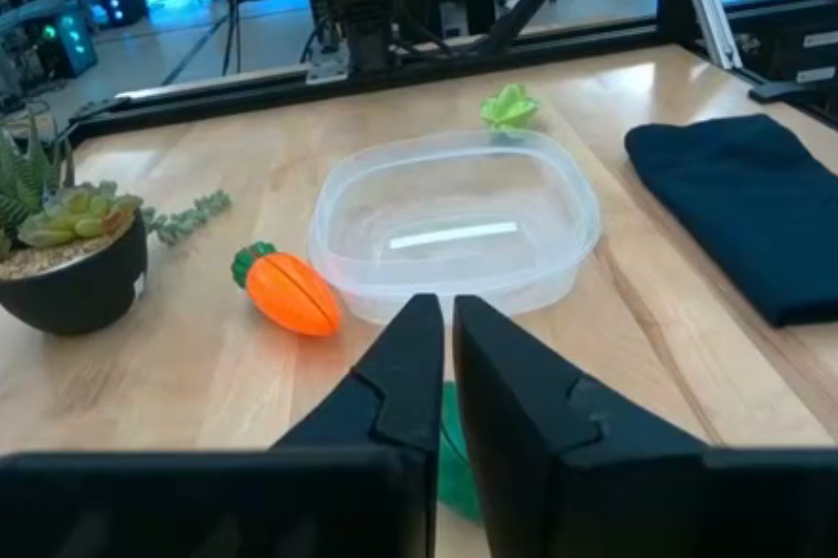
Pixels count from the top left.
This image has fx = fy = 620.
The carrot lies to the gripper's left.
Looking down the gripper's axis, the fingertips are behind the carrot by 22.2 centimetres.
